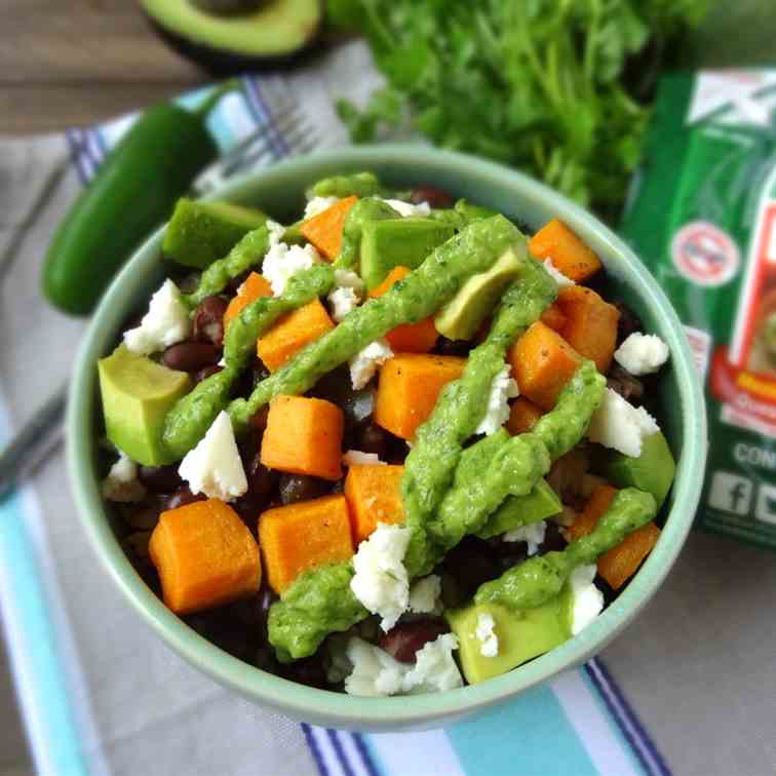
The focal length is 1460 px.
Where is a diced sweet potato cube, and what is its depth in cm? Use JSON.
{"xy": [204, 556], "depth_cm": 31.0}
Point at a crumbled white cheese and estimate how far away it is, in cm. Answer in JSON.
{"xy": [402, 674], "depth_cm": 30.9}
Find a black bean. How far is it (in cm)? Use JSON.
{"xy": [412, 636], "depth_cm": 30.7}
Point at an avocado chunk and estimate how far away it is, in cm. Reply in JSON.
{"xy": [139, 402], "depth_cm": 32.4}
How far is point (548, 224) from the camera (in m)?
0.359
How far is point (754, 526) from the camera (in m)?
0.393
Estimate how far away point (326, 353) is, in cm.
31.5
